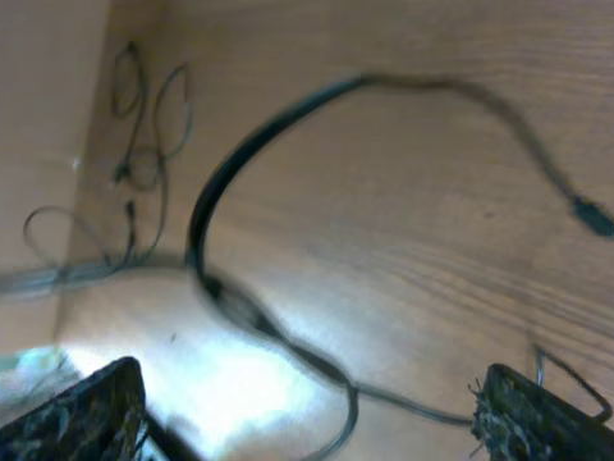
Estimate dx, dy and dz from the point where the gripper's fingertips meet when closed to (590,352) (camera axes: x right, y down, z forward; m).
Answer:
(0.183, 0.045, 0.170)

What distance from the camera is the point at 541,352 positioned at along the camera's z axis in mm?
284

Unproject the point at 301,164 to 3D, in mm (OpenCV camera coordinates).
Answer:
(-6, -71, 450)

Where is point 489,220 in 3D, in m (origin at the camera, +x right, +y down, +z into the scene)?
(0.140, -0.007, 0.314)

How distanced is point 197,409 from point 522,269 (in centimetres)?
43.8

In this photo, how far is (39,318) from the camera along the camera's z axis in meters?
0.870

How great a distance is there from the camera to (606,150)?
0.267 metres

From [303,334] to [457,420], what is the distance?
16.8 cm

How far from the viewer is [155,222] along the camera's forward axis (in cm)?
64.6

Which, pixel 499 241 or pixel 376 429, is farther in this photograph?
pixel 376 429

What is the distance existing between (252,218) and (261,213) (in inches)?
0.64

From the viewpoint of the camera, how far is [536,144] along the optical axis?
29.5 centimetres

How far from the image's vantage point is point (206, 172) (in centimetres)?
56.5

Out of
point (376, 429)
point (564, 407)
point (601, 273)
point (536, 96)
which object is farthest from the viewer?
point (376, 429)

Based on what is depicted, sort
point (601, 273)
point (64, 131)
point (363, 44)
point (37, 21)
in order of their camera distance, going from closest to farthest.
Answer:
point (601, 273)
point (363, 44)
point (37, 21)
point (64, 131)

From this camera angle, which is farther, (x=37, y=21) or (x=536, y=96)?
(x=37, y=21)

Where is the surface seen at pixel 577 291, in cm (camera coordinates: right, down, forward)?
(18.1, 4.1, 27.2)

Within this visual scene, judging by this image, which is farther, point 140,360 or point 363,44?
point 140,360

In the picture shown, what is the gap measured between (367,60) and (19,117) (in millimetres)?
691

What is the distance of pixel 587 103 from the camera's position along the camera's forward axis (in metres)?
0.276

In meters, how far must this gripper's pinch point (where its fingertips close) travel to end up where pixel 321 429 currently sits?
0.350

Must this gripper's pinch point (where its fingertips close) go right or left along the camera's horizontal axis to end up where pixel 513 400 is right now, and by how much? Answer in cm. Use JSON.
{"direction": "right", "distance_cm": 3.8}

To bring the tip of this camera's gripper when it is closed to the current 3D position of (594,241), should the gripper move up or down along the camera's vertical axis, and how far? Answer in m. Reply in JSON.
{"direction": "up", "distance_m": 0.027}

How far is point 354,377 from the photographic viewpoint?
1.260 feet

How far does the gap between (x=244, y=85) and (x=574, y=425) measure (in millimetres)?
524

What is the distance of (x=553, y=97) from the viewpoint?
290 millimetres

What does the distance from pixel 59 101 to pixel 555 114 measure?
849 millimetres
